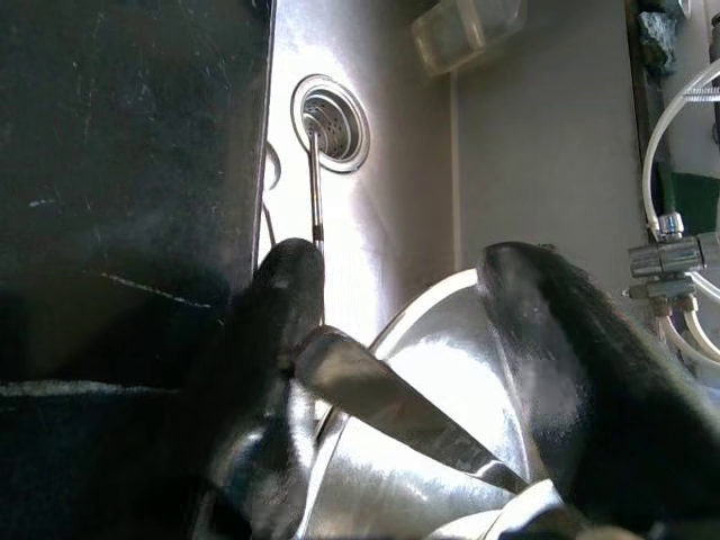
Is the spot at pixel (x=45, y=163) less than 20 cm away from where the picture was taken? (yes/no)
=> Yes.
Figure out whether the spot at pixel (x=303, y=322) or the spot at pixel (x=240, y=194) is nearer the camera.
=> The spot at pixel (x=303, y=322).
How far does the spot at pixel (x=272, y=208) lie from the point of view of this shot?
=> 41.8 cm.
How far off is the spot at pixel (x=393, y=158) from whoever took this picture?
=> 53.0 cm.
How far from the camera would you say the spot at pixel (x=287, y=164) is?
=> 43.7 cm.
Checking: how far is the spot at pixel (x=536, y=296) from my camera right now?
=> 7.5 cm.
